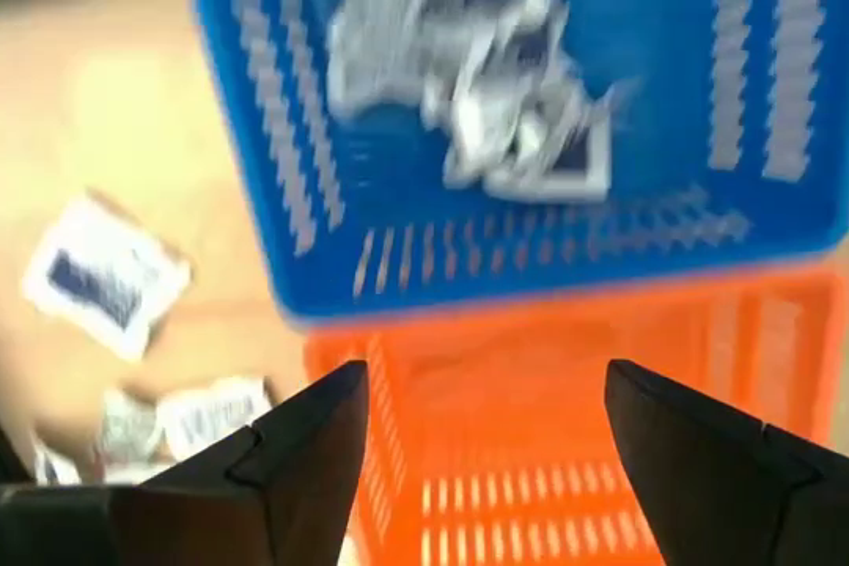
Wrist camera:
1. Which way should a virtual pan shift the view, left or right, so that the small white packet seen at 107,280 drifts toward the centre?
Left.
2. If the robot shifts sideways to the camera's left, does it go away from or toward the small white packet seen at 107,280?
Toward.
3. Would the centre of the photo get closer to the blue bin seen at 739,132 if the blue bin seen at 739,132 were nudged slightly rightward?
No.
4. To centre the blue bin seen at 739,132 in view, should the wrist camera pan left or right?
Right.
